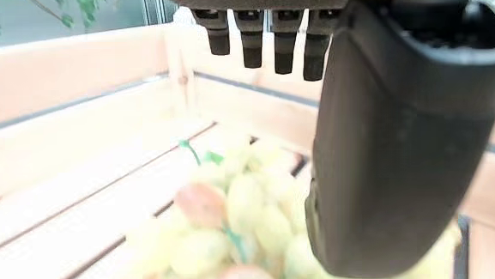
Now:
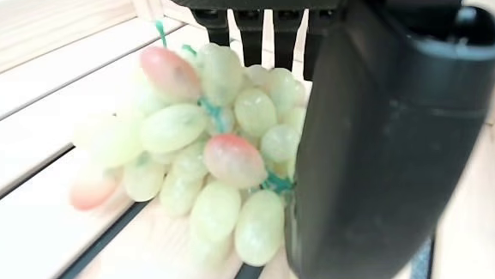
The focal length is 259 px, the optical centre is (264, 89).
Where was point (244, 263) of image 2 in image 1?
out of view
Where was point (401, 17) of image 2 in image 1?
on the gripper
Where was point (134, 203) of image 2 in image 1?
out of view
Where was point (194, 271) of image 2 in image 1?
out of view
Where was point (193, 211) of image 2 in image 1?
out of view
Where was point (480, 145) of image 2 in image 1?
out of view
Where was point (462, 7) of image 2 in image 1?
on the gripper
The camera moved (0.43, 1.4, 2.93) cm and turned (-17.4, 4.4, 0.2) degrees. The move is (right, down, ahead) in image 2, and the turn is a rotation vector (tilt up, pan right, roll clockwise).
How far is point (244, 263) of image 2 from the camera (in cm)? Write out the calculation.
Same point in image 1: out of view, so can't triangulate
Depth ≈ 11.6 cm
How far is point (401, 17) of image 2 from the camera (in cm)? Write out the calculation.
Same point in image 1: it moves with the camera, so can't triangulate
Depth ≈ 5.5 cm
